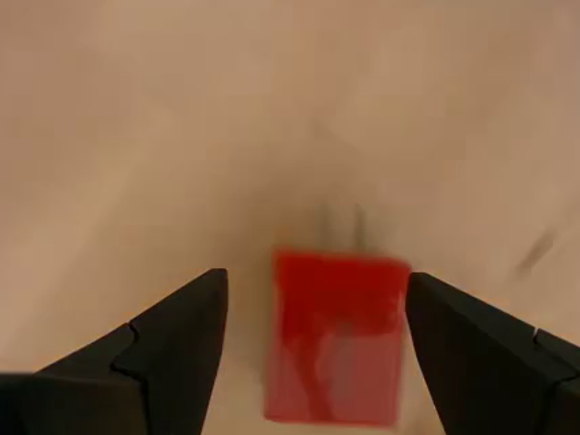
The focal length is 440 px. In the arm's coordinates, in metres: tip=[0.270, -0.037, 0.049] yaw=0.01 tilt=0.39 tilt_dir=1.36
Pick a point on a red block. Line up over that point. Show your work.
Red block: at (338, 334)
Spot straight below the gripper: (299, 275)
Gap right in the image ≈ 0.013 m
Gap up in the image ≈ -0.019 m
Image right, in the arm's axes = (cos(yaw), sin(yaw)) = (cos(0.01), sin(0.01)) = (1.000, 0.010)
Image up, in the arm's axes = (-sin(yaw), cos(yaw)) = (-0.010, 1.000)
Move = gap right × image right + gap up × image up = 0.013 × (1.000, 0.010) + (-0.019) × (-0.010, 1.000) = (0.013, -0.019) m
New position = tip + move = (0.270, -0.037) + (0.013, -0.019) = (0.283, -0.056) m
Length of the move = √(0.013² + (-0.019)²) = 0.023 m
Lined up before the move (within 0.02 m)? 0.023 ≥ 0.02, so no
